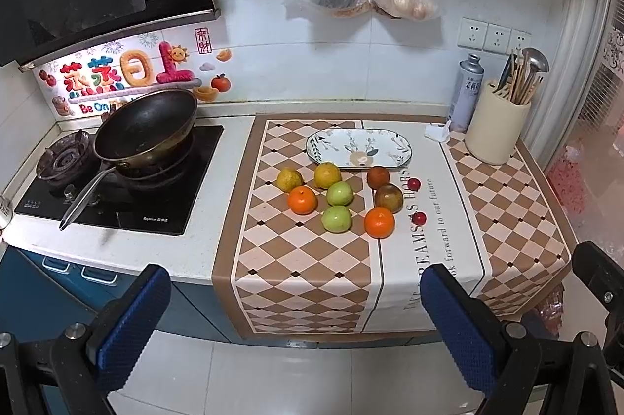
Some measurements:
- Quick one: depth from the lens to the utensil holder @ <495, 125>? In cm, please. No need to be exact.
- about 66 cm
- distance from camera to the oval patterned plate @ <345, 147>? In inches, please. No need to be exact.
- about 32 in
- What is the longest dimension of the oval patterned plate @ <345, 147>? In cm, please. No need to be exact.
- about 28 cm
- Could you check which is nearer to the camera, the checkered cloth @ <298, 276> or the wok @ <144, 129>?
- the checkered cloth
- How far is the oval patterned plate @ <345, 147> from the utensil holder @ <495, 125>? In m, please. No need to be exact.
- about 0.42 m
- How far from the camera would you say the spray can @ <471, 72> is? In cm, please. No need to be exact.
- about 71 cm
